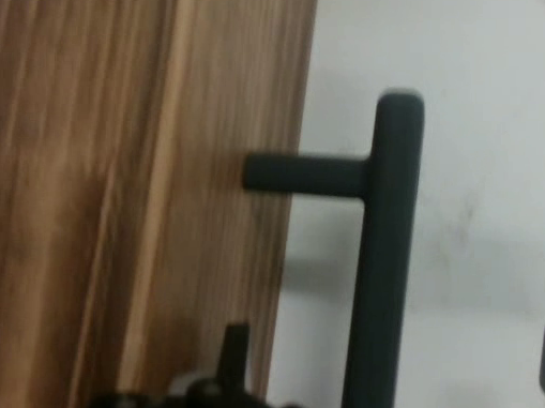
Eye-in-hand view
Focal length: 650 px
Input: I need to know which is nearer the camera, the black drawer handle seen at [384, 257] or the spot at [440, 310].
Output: The black drawer handle seen at [384, 257] is closer to the camera.
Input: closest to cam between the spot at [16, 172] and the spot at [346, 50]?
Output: It's the spot at [16, 172].
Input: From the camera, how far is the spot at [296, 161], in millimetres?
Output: 206 millimeters, roughly.
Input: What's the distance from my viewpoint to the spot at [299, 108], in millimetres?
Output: The spot at [299, 108] sits about 274 millimeters away.
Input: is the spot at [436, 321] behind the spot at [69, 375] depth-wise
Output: Yes.
